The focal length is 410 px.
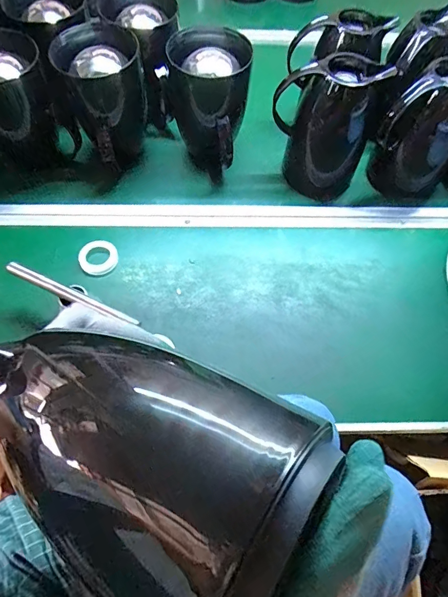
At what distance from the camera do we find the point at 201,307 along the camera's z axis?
0.608 meters

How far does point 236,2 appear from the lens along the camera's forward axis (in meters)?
1.114

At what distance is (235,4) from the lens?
3.656ft

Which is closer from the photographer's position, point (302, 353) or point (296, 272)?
point (302, 353)

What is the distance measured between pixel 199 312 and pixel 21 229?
1.062 ft

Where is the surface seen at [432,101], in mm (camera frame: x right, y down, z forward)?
(312, -295, 607)

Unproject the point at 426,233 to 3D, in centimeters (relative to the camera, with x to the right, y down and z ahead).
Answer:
(33.7, -10.9, 67.7)

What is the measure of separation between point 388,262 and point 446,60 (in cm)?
31.1

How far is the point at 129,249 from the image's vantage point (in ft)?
2.120

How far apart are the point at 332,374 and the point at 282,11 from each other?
1048 mm

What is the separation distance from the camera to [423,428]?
0.538 metres

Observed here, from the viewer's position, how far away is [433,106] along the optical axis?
612 millimetres

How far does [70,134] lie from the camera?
2.478 feet

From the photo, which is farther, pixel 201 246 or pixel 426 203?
pixel 426 203

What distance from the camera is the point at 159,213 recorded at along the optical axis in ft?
2.266

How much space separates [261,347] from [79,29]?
578mm

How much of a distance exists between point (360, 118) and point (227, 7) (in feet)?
2.435

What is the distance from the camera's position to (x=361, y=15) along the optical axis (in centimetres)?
66.5

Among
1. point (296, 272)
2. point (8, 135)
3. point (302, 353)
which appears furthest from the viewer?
point (8, 135)

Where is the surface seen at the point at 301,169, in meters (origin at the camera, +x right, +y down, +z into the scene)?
(0.130, -0.217, 0.683)

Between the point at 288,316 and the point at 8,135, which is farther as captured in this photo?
the point at 8,135

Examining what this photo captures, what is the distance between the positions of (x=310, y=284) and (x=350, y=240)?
11.4 cm

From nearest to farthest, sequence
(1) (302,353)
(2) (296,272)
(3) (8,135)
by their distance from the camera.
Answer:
(1) (302,353) < (2) (296,272) < (3) (8,135)
